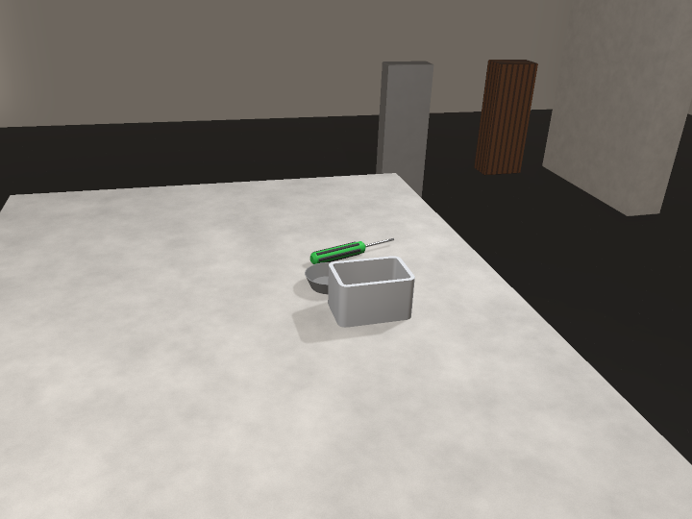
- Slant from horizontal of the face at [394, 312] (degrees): 90 deg
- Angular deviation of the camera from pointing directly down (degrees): 63 deg
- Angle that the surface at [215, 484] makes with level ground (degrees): 0 deg
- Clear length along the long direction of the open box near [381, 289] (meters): 0.07 m
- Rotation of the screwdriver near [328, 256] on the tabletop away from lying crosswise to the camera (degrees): 32 deg
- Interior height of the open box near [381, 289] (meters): 0.04 m
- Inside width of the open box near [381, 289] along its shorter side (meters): 0.05 m
